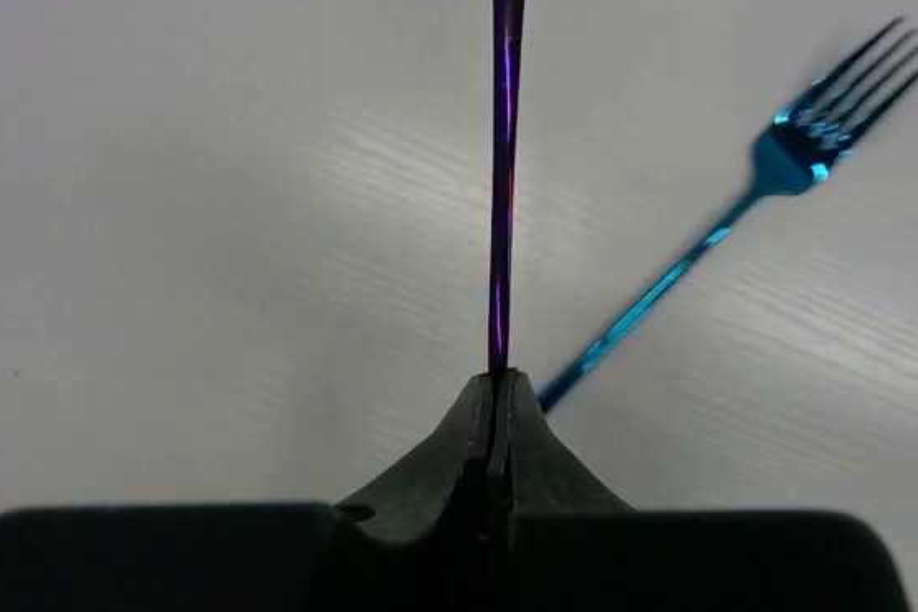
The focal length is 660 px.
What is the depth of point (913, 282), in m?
0.203
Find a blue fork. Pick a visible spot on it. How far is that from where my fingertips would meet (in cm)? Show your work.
Where the fingertips would meet: at (501, 390), depth ≈ 14.9 cm
Blue fork: at (824, 123), depth ≈ 20.1 cm
Ahead = object depth - fingertip depth = 20.1 - 14.9 = 5.2 cm
Right of the fingertips ≈ 9.8 cm
Down from the fingertips ≈ -7.6 cm
Straight-line distance = √(ahead² + right² + down²) = √(5.2² + 9.8² + (-7.6)²) = 13.4 cm
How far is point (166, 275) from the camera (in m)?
0.217
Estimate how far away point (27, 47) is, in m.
0.219
